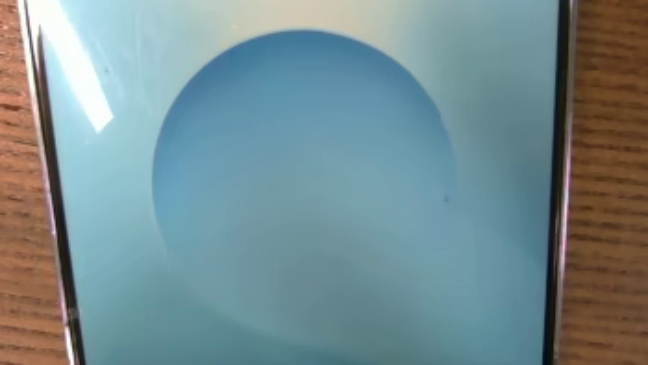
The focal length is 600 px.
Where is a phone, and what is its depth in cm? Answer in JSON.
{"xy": [299, 47], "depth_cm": 7.6}
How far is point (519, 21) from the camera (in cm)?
7.7
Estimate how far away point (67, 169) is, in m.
0.082
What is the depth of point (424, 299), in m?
0.083
